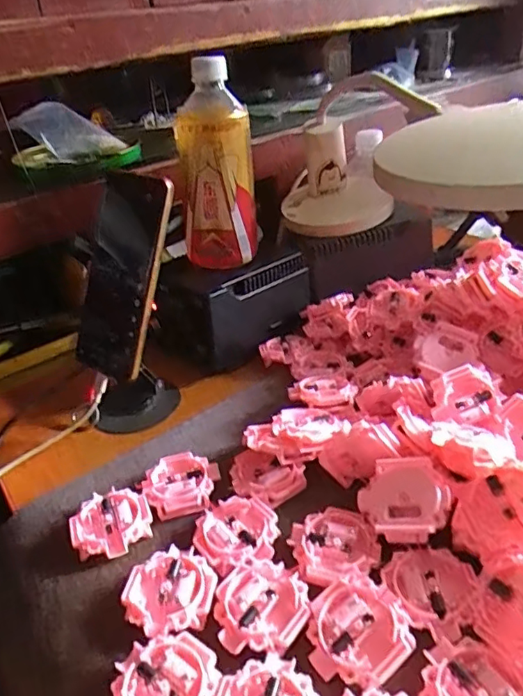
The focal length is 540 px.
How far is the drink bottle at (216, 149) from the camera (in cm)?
51.3
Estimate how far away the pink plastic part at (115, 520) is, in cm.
36.9
